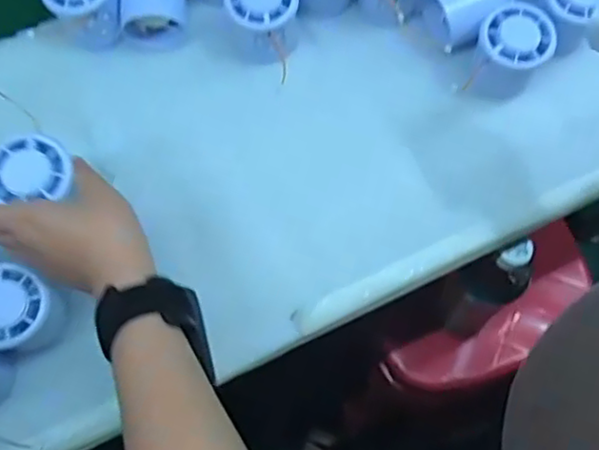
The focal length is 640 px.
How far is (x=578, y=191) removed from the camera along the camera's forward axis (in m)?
0.507

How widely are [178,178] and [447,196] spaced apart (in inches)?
8.58

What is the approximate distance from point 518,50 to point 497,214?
0.126 metres

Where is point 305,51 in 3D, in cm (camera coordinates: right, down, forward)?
(0.5, -14.5, 53.5)

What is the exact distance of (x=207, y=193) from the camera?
516mm

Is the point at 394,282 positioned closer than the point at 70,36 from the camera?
Yes

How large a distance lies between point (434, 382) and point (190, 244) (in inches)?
14.47

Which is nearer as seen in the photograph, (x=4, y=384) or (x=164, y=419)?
(x=164, y=419)

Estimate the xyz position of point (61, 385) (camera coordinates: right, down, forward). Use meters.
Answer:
(-0.171, 0.116, 0.463)

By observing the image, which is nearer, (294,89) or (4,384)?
(4,384)

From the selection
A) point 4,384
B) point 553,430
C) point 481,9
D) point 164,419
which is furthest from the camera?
point 481,9

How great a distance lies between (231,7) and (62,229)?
221mm

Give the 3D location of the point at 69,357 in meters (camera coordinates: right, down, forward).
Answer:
(-0.167, 0.096, 0.468)

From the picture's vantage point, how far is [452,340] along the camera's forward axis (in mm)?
726

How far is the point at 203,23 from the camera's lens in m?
0.539

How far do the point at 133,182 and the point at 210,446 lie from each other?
0.252 metres

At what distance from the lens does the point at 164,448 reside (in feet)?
1.081

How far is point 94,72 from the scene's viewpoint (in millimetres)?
533

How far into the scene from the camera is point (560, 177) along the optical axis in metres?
0.510

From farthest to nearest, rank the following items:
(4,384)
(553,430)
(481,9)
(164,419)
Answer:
(481,9) → (4,384) → (164,419) → (553,430)

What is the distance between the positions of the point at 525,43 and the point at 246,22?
211 millimetres

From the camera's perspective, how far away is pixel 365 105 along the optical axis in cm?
53.2

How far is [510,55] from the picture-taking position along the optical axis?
47.4 centimetres
